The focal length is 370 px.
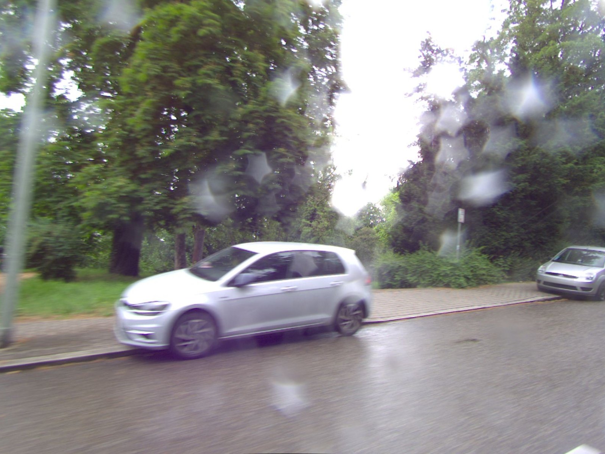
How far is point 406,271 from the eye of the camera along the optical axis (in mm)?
13790

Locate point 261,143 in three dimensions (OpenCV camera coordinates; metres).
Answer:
(-1.15, -2.23, 10.36)

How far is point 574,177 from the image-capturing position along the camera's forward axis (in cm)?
1448

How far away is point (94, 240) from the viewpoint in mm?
25863

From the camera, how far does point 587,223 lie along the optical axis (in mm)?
17474

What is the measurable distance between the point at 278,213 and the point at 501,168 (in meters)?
7.79

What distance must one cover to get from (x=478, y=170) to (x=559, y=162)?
131 inches

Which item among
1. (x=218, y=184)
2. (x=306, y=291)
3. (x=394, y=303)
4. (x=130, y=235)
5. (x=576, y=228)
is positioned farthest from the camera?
(x=576, y=228)

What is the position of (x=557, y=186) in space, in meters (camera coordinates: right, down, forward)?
(9.23, -1.41, 13.85)

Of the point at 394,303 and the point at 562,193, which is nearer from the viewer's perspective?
the point at 394,303

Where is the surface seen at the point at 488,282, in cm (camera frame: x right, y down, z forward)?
(643, 184, 1309)

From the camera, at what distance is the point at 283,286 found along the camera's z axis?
5582 mm

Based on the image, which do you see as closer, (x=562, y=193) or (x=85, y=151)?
(x=85, y=151)

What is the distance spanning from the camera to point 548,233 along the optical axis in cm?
1553

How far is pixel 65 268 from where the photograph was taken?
1095 centimetres

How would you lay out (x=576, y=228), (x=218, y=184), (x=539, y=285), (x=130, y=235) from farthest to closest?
(x=576, y=228)
(x=130, y=235)
(x=539, y=285)
(x=218, y=184)

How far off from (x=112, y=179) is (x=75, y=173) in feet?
7.49

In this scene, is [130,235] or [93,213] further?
[130,235]

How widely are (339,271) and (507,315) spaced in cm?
439

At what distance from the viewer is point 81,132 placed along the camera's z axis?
13258mm

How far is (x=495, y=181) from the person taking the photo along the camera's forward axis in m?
13.0

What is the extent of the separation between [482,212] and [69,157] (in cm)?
1383

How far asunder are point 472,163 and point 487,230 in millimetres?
2451
